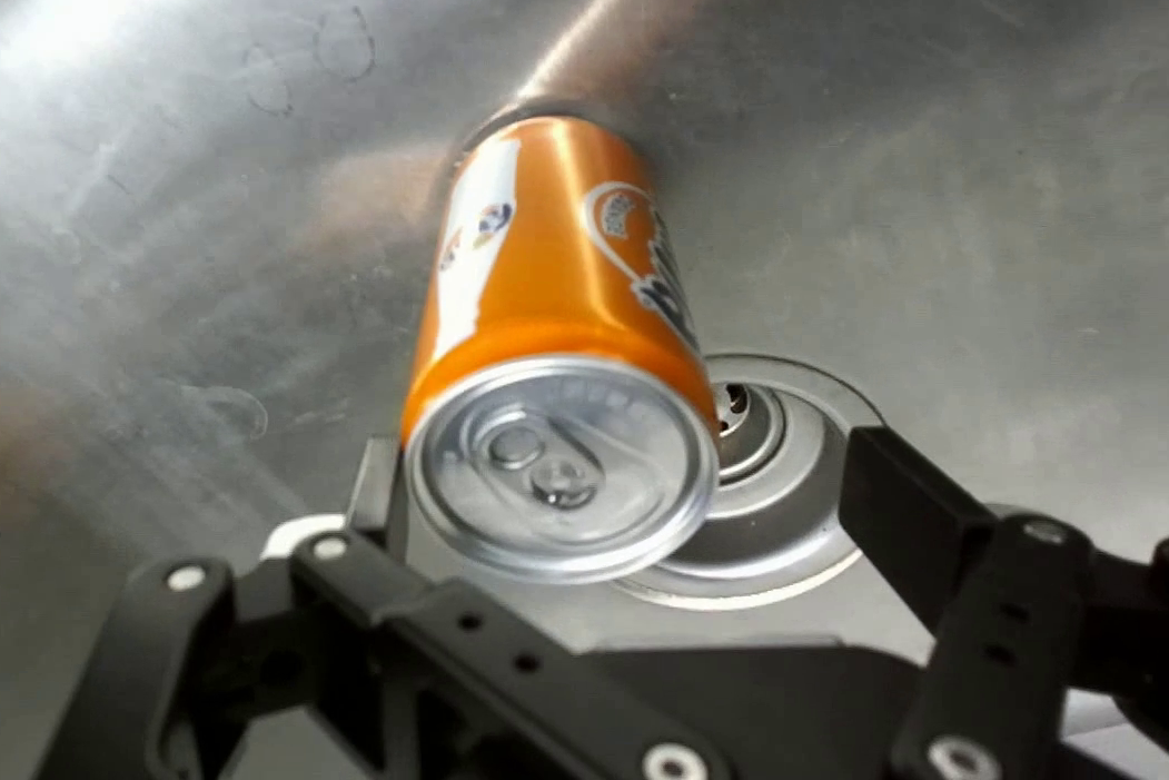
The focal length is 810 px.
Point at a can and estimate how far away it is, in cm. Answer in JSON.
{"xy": [560, 408], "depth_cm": 13.6}
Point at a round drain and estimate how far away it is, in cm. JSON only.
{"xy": [772, 548], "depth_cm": 30.4}
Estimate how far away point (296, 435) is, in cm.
27.4
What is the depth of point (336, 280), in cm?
24.0
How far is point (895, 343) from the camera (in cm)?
23.7
